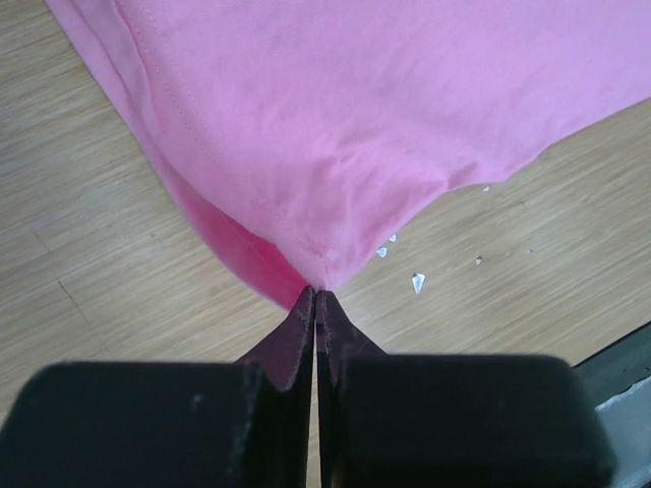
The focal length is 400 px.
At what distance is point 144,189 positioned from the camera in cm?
16.9

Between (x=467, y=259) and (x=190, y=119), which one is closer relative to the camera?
(x=190, y=119)

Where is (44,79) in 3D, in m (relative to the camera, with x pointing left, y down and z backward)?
(0.099, -0.058, -0.138)

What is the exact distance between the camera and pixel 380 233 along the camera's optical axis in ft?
0.74

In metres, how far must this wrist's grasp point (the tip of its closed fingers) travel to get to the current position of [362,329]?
0.12

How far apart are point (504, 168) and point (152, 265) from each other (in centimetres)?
19.8

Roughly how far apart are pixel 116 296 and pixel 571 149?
27.4 cm

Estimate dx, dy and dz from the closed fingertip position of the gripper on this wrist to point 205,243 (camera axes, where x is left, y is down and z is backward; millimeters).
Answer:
(54, -20, -42)

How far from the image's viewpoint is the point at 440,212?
0.24 metres

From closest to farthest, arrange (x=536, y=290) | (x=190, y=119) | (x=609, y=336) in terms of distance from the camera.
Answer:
(x=190, y=119) → (x=536, y=290) → (x=609, y=336)

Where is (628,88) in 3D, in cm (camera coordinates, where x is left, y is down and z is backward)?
(-18.3, -9.5, -23.9)

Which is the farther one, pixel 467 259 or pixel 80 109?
pixel 467 259

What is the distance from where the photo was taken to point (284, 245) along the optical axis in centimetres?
20.5

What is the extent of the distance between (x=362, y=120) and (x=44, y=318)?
17.3 centimetres

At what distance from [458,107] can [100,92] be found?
160mm

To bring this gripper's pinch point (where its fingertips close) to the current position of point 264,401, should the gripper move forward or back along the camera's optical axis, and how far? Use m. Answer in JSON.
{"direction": "back", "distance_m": 0.111}

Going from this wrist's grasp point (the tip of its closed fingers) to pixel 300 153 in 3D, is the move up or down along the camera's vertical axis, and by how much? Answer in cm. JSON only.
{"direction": "up", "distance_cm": 6.1}

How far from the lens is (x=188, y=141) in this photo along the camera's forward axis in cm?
16.5

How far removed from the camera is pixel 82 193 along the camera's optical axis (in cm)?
16.1

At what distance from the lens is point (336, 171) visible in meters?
0.19

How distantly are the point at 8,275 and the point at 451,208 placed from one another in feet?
0.73

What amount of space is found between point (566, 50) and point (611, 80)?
4.7cm

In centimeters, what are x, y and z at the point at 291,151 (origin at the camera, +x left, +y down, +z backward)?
(1.6, -4.3, -18.2)

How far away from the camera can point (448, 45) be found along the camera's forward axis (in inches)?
7.20

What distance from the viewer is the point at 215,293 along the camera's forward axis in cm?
20.8

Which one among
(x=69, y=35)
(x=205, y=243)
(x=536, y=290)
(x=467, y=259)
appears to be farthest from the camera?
(x=536, y=290)

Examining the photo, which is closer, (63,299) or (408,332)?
(63,299)
